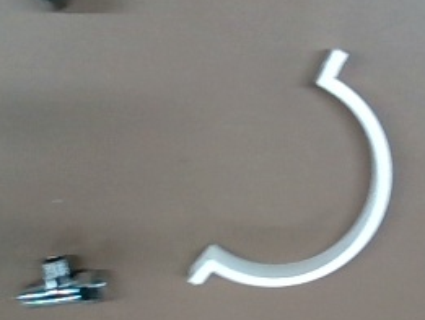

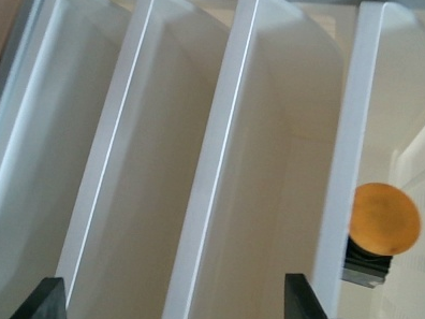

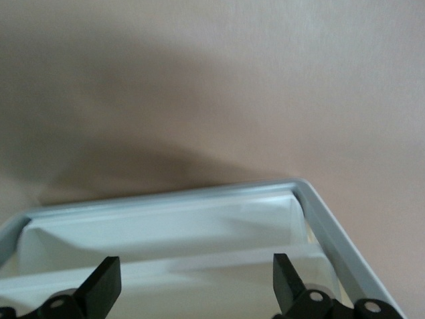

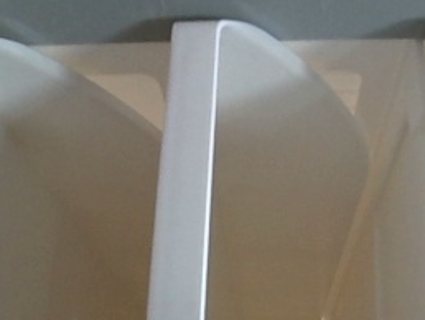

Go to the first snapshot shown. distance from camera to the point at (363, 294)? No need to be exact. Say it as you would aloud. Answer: nineteen inches
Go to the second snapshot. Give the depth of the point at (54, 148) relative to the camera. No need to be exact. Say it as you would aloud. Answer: twelve inches
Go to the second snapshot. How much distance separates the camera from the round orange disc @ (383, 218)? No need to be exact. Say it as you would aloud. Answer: nine inches
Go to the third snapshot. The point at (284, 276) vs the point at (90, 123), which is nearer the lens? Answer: the point at (284, 276)
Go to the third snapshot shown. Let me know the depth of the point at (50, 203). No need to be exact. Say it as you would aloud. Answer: ten inches
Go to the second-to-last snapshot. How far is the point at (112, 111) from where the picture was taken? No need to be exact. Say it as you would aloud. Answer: nine inches
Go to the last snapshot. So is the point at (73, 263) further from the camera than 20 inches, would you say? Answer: no
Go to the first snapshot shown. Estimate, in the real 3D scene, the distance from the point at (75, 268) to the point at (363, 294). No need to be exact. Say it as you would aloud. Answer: nine inches
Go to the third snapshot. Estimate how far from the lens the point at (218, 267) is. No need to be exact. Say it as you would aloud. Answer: seven inches
